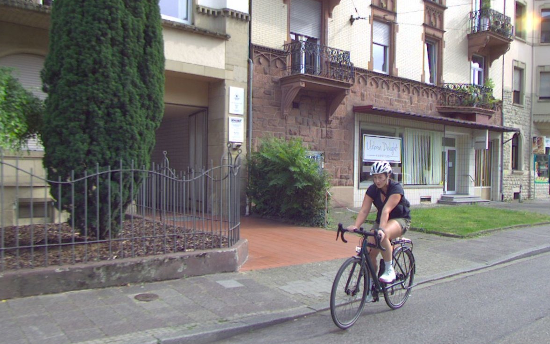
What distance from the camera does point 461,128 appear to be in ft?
71.3

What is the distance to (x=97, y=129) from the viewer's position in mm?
5932

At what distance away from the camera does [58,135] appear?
233 inches

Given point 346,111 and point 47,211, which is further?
point 346,111

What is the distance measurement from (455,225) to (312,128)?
593cm

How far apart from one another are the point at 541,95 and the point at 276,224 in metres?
21.8

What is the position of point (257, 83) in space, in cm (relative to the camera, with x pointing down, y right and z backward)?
(-264, -56, -1441)

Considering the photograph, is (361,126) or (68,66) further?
(361,126)

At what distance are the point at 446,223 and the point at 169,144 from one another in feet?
33.4

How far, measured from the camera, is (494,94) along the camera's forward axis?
71.7ft

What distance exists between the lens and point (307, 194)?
12177mm

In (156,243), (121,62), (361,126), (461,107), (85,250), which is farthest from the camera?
(461,107)

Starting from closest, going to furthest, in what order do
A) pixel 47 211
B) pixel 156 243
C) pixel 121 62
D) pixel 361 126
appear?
1. pixel 47 211
2. pixel 121 62
3. pixel 156 243
4. pixel 361 126

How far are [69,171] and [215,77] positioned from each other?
8.64m

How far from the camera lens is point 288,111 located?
49.6 feet

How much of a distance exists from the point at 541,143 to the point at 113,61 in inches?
1038

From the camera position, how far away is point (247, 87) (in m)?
14.1

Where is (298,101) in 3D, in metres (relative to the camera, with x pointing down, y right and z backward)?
(-2.25, 0.78, -15.54)

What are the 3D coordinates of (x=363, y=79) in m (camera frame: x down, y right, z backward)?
(-3.32, 3.28, -17.43)

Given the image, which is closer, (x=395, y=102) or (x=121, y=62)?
(x=121, y=62)

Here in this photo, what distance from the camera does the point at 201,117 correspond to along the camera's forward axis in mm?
14118

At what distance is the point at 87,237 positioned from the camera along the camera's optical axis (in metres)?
6.77

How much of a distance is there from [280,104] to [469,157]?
1193 cm
